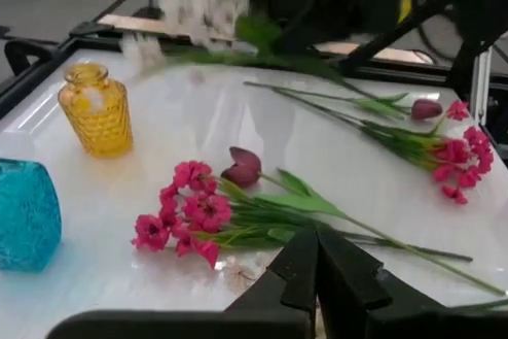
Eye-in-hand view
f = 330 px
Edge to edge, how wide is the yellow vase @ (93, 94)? 74 mm
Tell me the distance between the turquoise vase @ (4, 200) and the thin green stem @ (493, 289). 454 mm
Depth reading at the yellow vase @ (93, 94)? 386 mm
